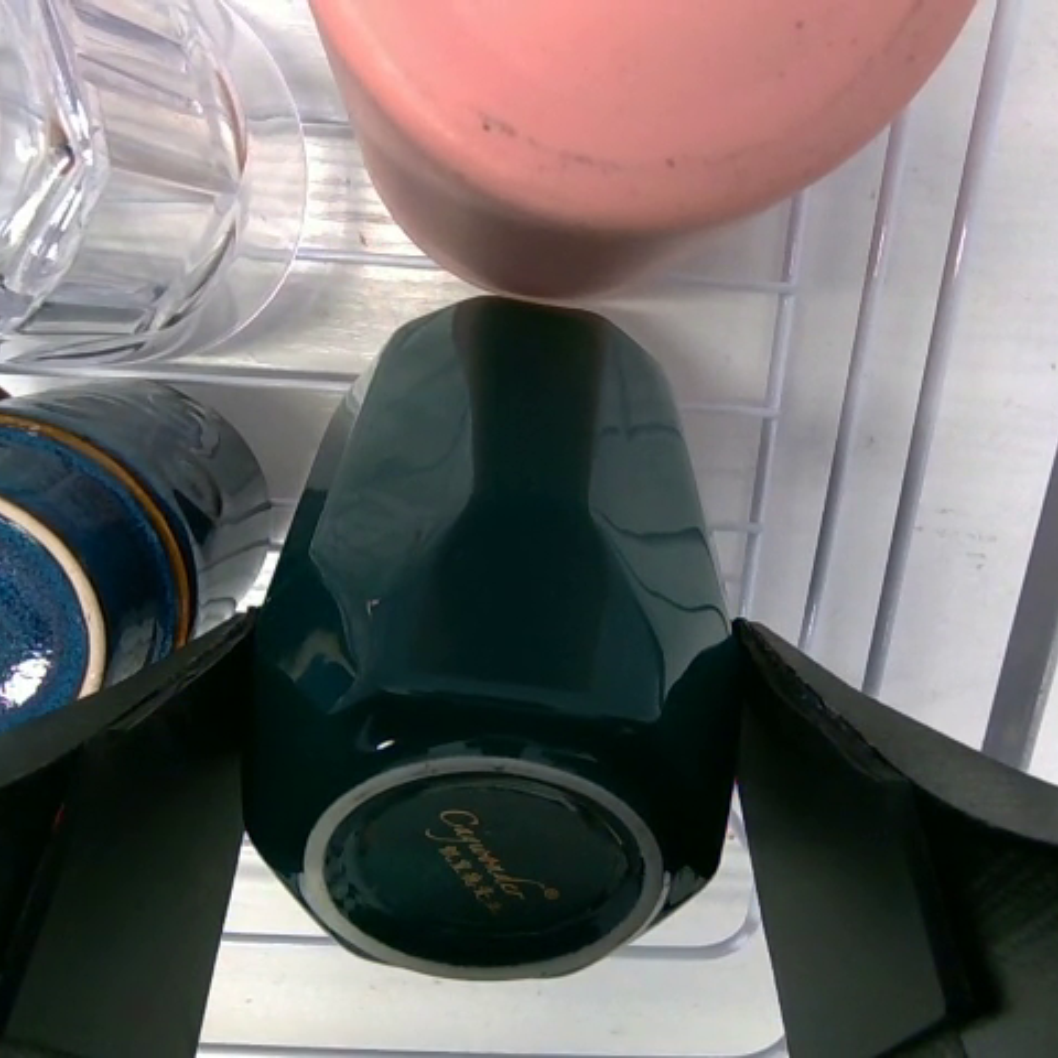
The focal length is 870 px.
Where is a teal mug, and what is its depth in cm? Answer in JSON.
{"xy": [492, 748], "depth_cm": 9.6}
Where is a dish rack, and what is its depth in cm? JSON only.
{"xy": [880, 351], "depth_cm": 22.6}
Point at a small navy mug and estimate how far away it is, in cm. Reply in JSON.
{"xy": [34, 545], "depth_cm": 13.4}
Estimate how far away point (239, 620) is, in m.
0.141
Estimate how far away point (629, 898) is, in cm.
10.8
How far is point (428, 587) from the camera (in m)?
0.106
